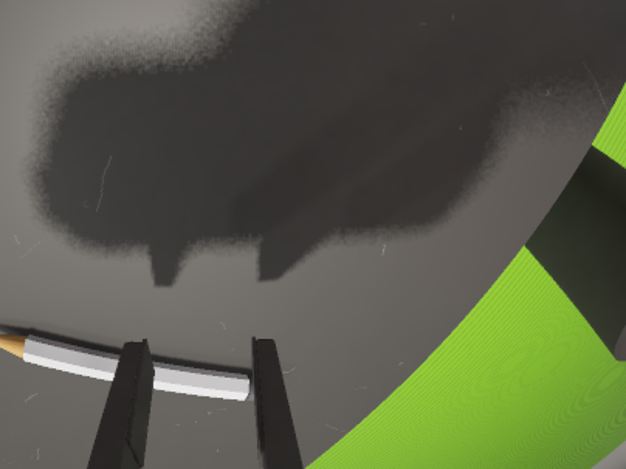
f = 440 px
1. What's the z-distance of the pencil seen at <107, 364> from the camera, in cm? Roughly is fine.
about 14 cm
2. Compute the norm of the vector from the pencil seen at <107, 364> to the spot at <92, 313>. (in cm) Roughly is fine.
about 2 cm
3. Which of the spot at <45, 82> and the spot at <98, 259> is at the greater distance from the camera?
the spot at <98, 259>
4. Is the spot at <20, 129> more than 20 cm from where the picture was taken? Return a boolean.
false
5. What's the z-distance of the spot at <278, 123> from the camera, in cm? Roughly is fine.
about 11 cm
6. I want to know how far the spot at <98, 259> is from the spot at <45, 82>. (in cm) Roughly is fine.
about 6 cm
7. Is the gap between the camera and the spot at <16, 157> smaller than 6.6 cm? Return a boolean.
false
